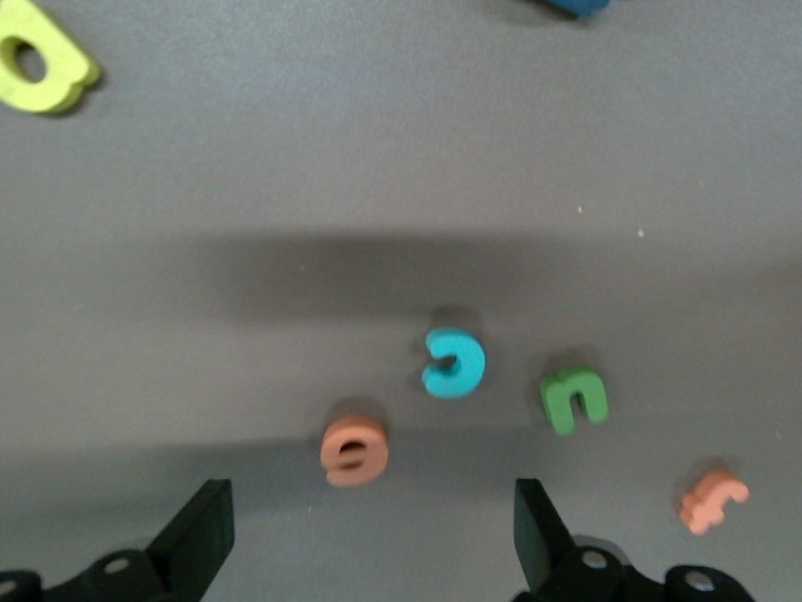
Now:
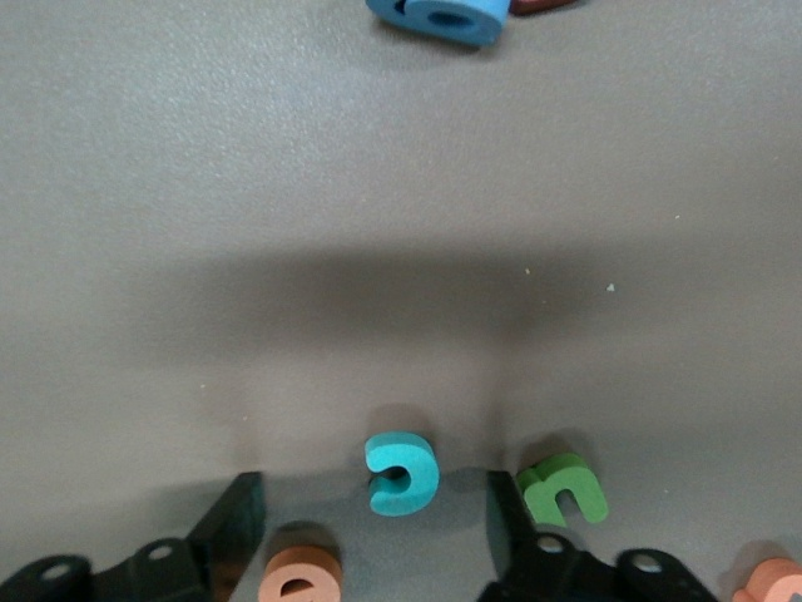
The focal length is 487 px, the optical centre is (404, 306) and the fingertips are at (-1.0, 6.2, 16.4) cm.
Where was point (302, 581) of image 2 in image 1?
[357, 443]
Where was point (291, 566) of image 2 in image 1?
[349, 428]
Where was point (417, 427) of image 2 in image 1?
[471, 324]
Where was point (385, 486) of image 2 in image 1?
[439, 371]
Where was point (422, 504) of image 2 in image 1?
[469, 390]
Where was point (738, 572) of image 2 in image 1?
[690, 478]
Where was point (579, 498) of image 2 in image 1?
[588, 401]
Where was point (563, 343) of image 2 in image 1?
[596, 273]
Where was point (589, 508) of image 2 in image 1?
[594, 410]
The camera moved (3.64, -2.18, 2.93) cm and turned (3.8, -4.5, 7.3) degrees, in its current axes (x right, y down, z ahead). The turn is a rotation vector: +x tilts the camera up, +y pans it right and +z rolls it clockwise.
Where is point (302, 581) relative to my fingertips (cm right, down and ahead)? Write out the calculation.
Match in image 1: (357, 443)
Lens distortion: small
With the camera's turn undone = (357, 443) rotated by (-3.8, 4.5, -7.3) degrees = (415, 481)
Disparity in x = 415 - 302 = 113 px
Pixels from centre = 415 - 404 = 11 px
Depth = (focal length * move right - pixels from centre * move ahead) / disparity = (487 * 3.64 - 11 * 2.93) / 113 = (1772.68 - 32.23) / 113 = 1740.45 / 113 = 15.4 cm
Right of the camera = (x - centre x) * depth / focal length = (302 - 404) * 15.4 / 487 = -3.2 cm
Down from the camera = (y - centre y) * depth / focal length = (581 - 306) * 15.4 / 487 = 8.7 cm
Offset = (right, down, depth) - fingertips = (-3.2, 8.7, 15.4) - (-1.0, 6.2, 16.4) = (-2.2, 2.5, -1.0) cm
Is that point where the fingertips would close? no
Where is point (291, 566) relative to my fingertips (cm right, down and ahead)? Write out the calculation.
Match in image 1: (349, 428)
Lens distortion: small
With the camera's turn undone = (349, 428) rotated by (-3.8, 4.5, -7.3) degrees = (405, 466)
Disparity in x = 405 - 291 = 114 px
Pixels from centre = 405 - 404 = 1 px
Depth = (focal length * move right - pixels from centre * move ahead) / disparity = (487 * 3.64 - 1 * 2.93) / 114 = (1772.68 - 2.93) / 114 = 1769.75 / 114 = 15.5 cm
Right of the camera = (x - centre x) * depth / focal length = (291 - 404) * 15.5 / 487 = -3.6 cm
Down from the camera = (y - centre y) * depth / focal length = (566 - 306) * 15.5 / 487 = 8.3 cm
Offset = (right, down, depth) - fingertips = (-3.6, 8.3, 15.5) - (-1.0, 6.2, 16.4) = (-2.6, 2.1, -0.9) cm
Is that point where the fingertips would close? no
